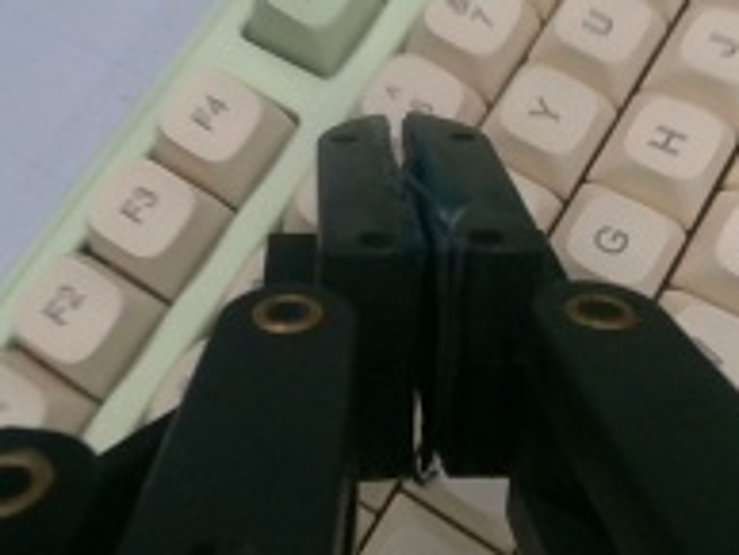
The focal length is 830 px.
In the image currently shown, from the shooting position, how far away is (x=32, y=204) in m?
0.179

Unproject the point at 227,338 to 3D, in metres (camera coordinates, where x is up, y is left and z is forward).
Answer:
(-0.005, 0.013, 0.075)

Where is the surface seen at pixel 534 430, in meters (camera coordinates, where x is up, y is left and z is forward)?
(-0.015, -0.016, 0.082)

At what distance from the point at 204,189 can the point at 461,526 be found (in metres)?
0.065

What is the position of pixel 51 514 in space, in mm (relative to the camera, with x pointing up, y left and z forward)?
(-17, 23, 60)

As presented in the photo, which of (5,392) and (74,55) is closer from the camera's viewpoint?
(5,392)

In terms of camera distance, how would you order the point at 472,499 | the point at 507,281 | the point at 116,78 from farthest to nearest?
the point at 116,78 > the point at 472,499 > the point at 507,281

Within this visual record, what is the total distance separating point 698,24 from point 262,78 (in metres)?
0.073

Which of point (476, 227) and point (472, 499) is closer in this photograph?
point (476, 227)

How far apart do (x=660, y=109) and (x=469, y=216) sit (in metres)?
0.057

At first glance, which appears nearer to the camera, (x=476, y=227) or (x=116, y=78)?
(x=476, y=227)

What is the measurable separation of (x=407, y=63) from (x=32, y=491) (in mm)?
94

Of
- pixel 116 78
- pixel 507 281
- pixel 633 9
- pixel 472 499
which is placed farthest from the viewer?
pixel 116 78

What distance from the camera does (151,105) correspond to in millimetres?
145

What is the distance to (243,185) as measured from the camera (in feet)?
0.445

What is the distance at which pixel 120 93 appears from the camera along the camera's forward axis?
0.610 ft

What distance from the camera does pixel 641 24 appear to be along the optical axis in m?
0.136

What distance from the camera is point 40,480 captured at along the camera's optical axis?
0.062 metres

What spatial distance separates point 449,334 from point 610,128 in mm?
64

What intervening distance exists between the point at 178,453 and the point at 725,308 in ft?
0.284

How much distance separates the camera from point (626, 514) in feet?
0.203

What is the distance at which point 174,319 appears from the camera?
13.1 cm

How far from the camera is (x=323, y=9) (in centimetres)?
13.8
